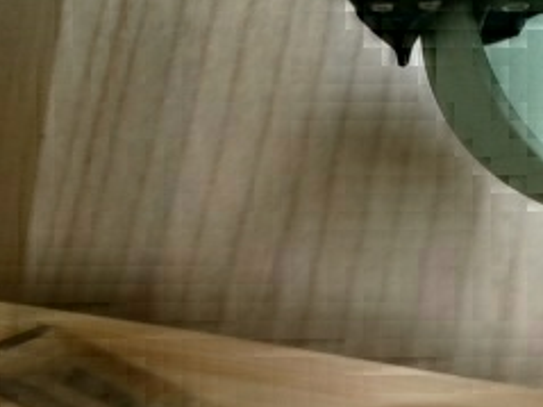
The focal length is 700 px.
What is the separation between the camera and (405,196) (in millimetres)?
366

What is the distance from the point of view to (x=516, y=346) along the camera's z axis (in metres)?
0.359

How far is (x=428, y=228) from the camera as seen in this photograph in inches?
14.34

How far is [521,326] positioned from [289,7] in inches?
8.08

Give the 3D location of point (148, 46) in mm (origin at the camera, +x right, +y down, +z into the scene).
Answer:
(-65, -83, 373)

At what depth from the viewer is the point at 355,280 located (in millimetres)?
366

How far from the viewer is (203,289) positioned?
36.9 cm

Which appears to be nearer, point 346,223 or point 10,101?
point 10,101

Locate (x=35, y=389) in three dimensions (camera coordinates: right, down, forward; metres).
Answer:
(-0.072, 0.057, 0.219)

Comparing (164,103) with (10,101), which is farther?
(164,103)

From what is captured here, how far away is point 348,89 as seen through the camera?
369 millimetres

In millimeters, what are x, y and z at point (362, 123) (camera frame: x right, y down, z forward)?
(48, -42, 368)

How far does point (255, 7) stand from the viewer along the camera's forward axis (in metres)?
0.371

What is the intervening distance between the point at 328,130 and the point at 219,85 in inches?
2.47

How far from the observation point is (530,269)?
360 mm

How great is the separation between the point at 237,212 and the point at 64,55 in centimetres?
12.4

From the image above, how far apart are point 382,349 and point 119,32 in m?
0.217

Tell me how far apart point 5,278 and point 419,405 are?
208 mm

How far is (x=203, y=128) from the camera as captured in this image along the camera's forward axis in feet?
1.218

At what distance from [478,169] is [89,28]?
0.718 feet

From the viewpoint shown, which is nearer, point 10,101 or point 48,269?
point 10,101
